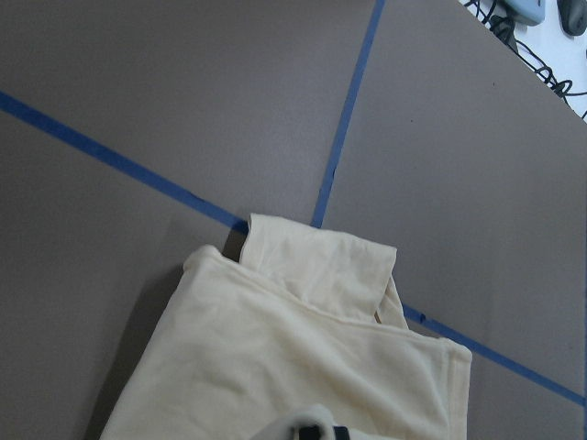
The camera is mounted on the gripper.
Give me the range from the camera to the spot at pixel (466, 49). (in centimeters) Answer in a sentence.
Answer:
The scene depth at the spot at pixel (466, 49) is 50.7 cm.
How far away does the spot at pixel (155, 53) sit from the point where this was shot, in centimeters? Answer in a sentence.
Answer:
Looking through the camera, the spot at pixel (155, 53) is about 30.3 cm away.
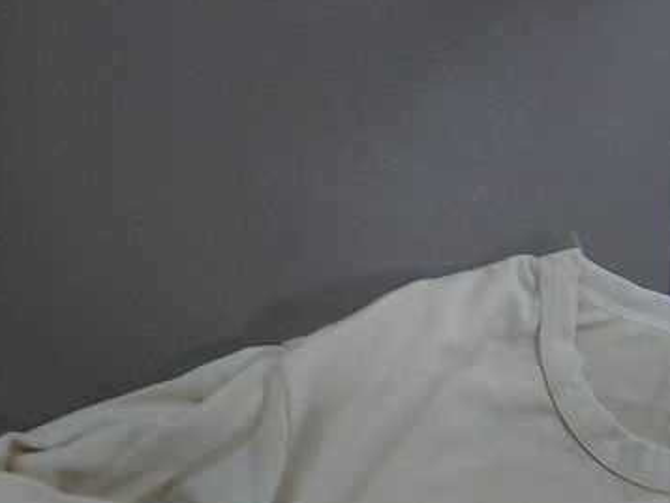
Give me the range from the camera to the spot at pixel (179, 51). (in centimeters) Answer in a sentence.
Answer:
The scene depth at the spot at pixel (179, 51) is 30.7 cm.
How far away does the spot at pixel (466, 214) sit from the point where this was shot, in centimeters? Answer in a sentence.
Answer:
Looking through the camera, the spot at pixel (466, 214) is about 33.7 cm away.
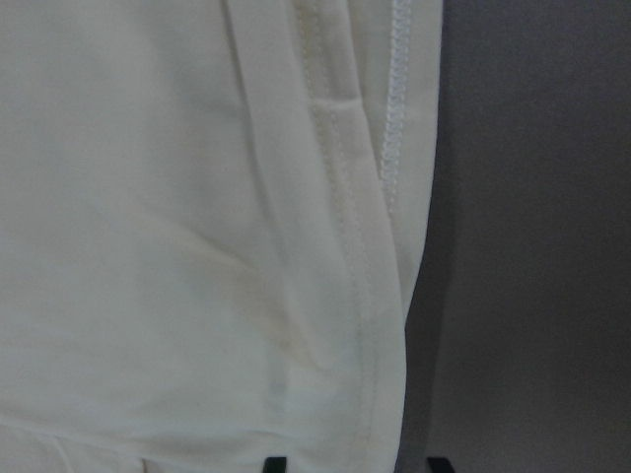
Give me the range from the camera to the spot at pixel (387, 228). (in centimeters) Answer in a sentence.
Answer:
The scene depth at the spot at pixel (387, 228) is 17.3 cm.
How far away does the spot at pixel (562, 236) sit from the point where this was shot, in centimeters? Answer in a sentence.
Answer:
Looking through the camera, the spot at pixel (562, 236) is about 16.9 cm away.
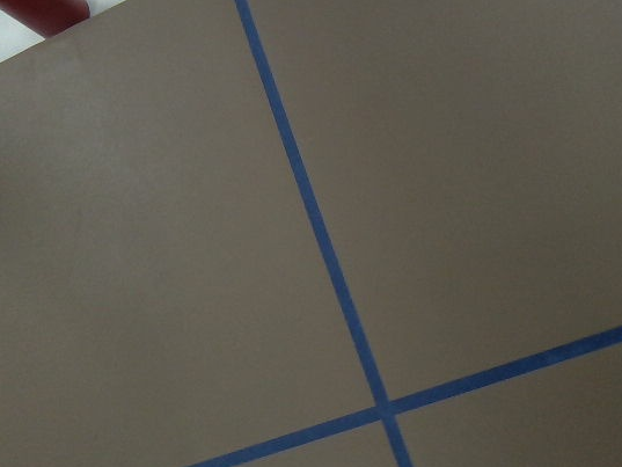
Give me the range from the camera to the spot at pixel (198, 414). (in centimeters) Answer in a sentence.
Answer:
The scene depth at the spot at pixel (198, 414) is 41.3 cm.
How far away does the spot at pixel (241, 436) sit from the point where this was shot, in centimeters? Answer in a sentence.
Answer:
Looking through the camera, the spot at pixel (241, 436) is about 40.3 cm away.
